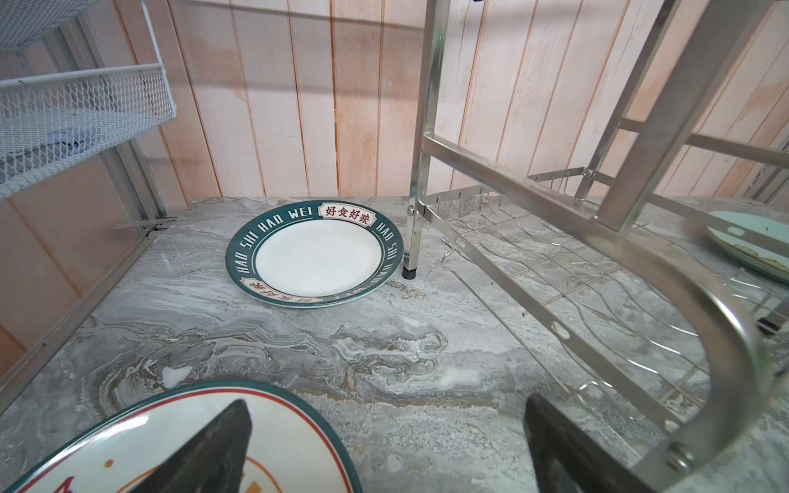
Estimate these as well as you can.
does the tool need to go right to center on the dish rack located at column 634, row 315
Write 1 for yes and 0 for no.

1

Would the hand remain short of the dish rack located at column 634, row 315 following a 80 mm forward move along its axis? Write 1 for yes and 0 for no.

1

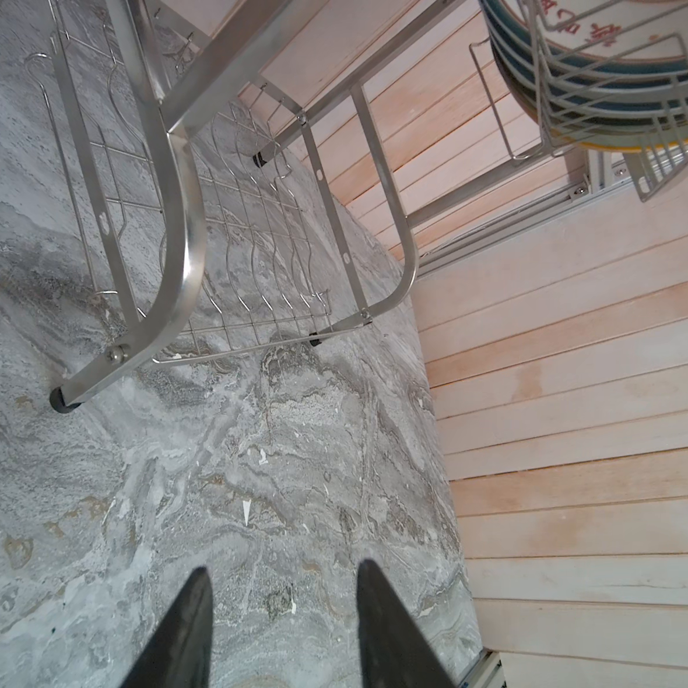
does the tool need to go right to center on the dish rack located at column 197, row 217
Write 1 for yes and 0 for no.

0

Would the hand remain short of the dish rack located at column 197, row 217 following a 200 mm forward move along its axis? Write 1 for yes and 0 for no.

0

